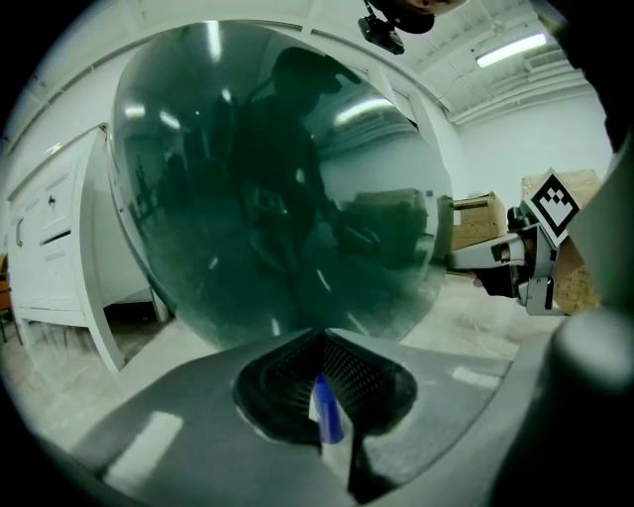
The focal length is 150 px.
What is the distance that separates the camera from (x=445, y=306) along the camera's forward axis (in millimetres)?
497

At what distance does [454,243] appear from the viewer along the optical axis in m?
0.831

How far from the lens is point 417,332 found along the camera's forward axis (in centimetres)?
38.7

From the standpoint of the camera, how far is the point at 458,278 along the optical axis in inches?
29.85

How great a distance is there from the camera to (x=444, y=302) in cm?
52.5

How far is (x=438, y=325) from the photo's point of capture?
0.398m
